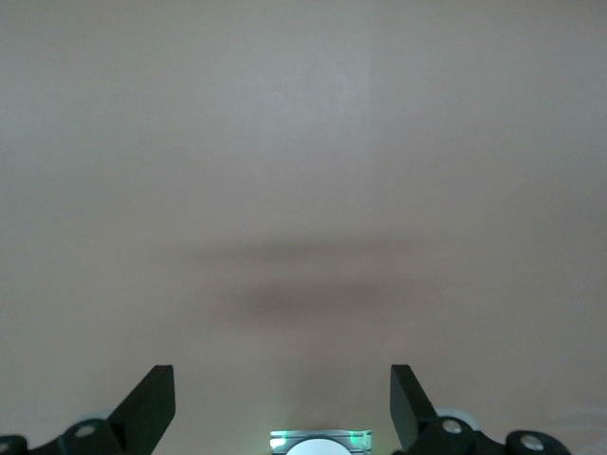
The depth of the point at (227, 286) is 62 cm.
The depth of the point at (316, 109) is 55 cm.
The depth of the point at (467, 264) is 60 cm.
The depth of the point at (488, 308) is 61 cm.
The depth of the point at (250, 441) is 67 cm.
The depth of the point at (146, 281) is 62 cm.
